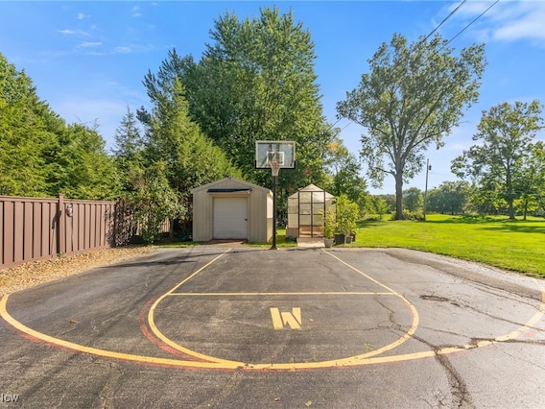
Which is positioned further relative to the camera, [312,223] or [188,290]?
[312,223]

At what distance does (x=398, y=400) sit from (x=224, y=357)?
181 cm

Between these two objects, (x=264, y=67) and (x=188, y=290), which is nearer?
(x=188, y=290)

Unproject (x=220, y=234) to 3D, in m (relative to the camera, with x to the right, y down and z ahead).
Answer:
(-2.80, 1.61, 15.56)

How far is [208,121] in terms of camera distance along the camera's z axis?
1017 inches

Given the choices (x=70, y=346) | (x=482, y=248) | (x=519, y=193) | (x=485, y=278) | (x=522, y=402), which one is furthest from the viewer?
(x=519, y=193)

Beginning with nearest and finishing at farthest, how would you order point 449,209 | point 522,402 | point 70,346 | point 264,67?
point 522,402
point 70,346
point 264,67
point 449,209

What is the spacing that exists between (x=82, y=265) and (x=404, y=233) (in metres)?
18.6

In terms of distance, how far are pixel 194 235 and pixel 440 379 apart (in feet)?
44.8

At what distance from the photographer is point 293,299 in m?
5.60

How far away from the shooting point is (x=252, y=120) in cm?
2775

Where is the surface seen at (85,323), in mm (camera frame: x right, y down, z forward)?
(-2776, 1760, 4327)

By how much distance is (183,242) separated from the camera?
14.9 metres

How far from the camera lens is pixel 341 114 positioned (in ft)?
118

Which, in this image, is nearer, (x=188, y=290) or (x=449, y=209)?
(x=188, y=290)

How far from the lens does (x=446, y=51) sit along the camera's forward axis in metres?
30.2

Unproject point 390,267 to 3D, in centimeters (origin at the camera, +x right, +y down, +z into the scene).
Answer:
(359, 191, 885)

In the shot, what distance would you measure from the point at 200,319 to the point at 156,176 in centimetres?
1232

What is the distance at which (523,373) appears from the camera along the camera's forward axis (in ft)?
9.93

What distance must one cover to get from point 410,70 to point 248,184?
26.8 m

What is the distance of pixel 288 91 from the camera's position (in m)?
27.0

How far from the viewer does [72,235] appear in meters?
10.2

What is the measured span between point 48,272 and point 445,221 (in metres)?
38.1
